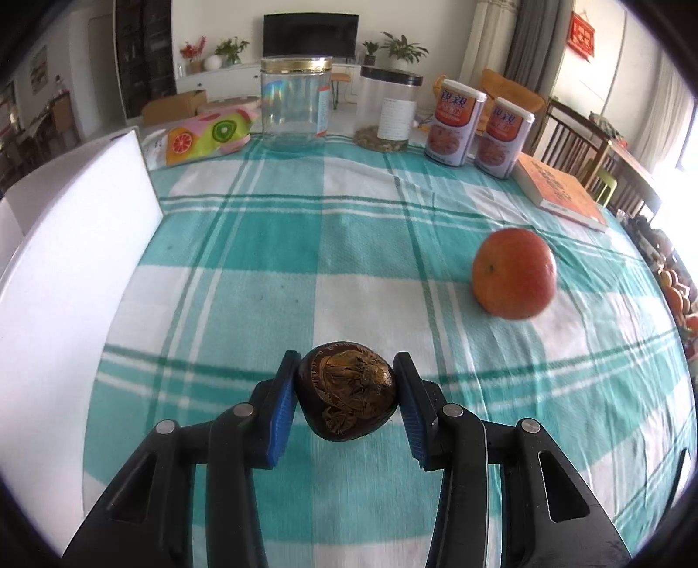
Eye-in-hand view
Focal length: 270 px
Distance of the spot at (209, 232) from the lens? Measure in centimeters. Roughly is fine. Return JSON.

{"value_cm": 21}

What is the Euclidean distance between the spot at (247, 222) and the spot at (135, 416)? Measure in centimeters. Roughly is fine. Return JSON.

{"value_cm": 18}

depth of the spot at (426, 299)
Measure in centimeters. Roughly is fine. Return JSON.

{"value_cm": 19}

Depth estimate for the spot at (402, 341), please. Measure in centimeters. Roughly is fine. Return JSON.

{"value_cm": 17}

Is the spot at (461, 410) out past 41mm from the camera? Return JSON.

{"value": true}

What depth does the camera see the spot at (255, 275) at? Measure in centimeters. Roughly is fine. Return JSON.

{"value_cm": 19}

